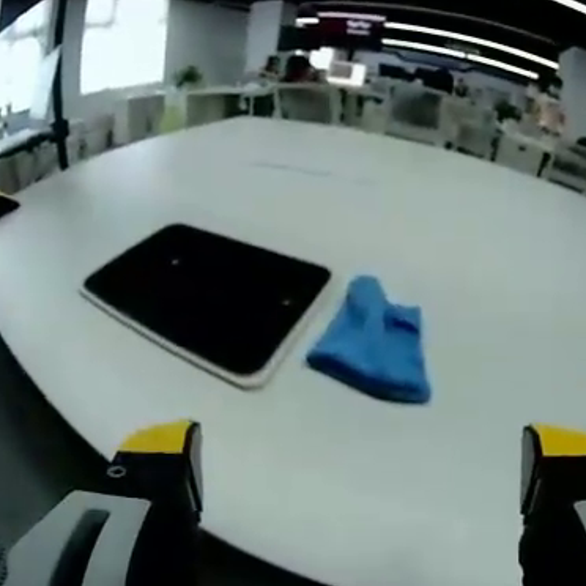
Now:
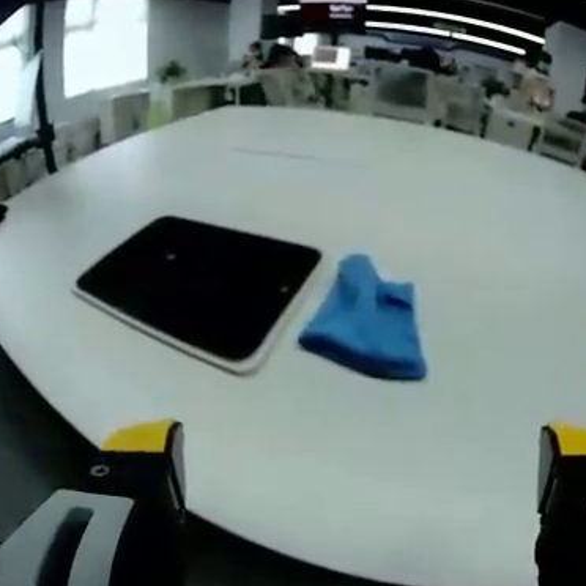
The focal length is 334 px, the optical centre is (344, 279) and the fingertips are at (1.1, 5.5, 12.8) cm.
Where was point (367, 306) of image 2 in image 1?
[375, 328]
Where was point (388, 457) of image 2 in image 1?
[388, 478]
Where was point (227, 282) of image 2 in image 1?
[236, 295]
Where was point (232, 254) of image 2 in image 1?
[241, 267]
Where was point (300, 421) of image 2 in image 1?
[304, 438]
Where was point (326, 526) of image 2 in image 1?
[325, 542]
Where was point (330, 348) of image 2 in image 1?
[336, 368]
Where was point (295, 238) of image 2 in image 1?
[305, 255]
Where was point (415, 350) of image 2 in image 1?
[419, 374]
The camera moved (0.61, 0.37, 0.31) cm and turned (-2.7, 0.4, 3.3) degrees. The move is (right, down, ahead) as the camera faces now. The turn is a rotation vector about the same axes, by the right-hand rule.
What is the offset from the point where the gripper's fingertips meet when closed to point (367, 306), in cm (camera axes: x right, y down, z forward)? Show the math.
Match in image 1: (375, 328)
Lens distortion: small
Corrected for the turn = (375, 328) rotated by (2.7, -0.4, -3.3) degrees = (375, 310)
Shift in x = 375 - 367 = 8 px, too small to triangulate
Depth ≈ 25.0 cm
Right of the camera = (x - centre x) × depth / focal length = (367 - 344) × 25.0 / 334 = 1.7 cm
Down from the camera = (y - centre y) × depth / focal length = (306 - 279) × 25.0 / 334 = 2.0 cm
From the fingertips = (right, down, depth) - fingertips = (1.7, 2.0, 25.0) - (1.1, 5.5, 12.8) = (0.6, -3.5, 12.2) cm
Between the fingers? no
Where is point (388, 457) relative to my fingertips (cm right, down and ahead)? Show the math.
Match in image 1: (388, 478)
Lens distortion: too large to triangulate
Depth ≈ 17.8 cm
Right of the camera ≈ 2.6 cm
Down from the camera ≈ 10.7 cm
From the fingertips = (right, down, depth) - fingertips = (2.6, 10.7, 17.8) - (1.1, 5.5, 12.8) = (1.5, 5.2, 5.0) cm
Between the fingers? no
